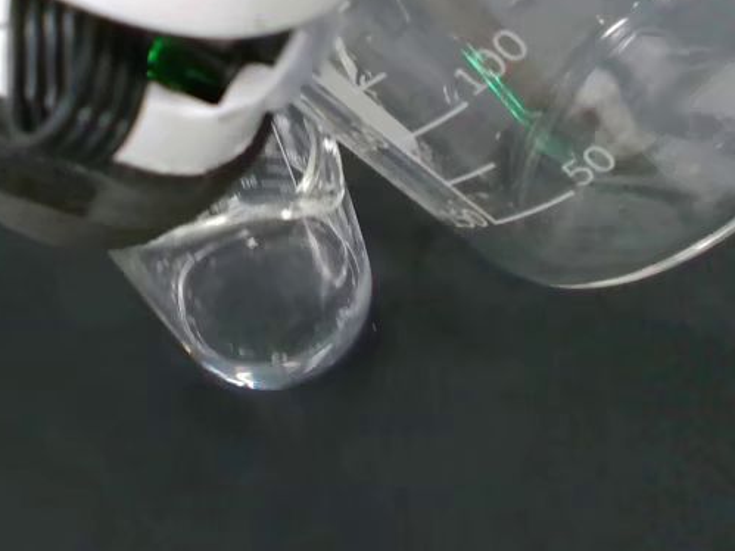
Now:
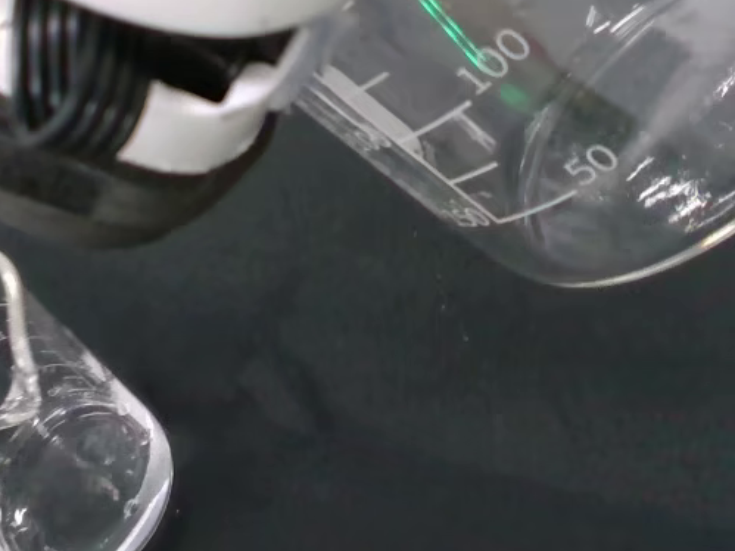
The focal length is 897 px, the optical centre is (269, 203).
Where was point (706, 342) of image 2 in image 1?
out of view
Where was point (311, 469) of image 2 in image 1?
[527, 298]
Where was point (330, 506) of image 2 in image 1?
[549, 338]
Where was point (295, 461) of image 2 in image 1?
[507, 289]
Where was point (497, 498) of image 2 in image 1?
out of view
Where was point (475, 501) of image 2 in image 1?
[716, 355]
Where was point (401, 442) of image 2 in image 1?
[631, 286]
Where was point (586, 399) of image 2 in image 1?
out of view
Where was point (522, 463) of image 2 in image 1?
out of view
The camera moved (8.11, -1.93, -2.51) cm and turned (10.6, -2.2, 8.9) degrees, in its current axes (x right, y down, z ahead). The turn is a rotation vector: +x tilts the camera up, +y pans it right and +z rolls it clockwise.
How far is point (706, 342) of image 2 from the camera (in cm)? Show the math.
Match in image 1: out of view, so can't triangulate
Depth: about 26.4 cm
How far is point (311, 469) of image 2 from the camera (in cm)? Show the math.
Match in image 1: (527, 298)
Lens distortion: small
With the camera's turn undone = (527, 298) rotated by (-10.6, 2.2, -8.9) degrees = (600, 426)
Disparity in x = 600 - 311 = 289 px
Pixels from centre = 600 - 269 = 331 px
Depth = (focal length * move right - pixels from centre * move ahead) / disparity = (897 * 8.11 - 331 * (-2.51)) / 289 = (7274.67 - (-830.81)) / 289 = 8105.48 / 289 = 28.0 cm
